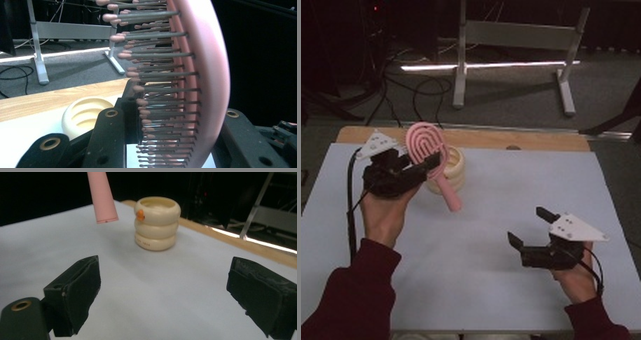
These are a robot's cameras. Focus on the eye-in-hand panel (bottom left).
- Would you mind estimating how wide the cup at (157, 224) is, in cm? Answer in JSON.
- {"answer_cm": 9.5}
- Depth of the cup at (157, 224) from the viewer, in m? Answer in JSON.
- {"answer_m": 0.309}
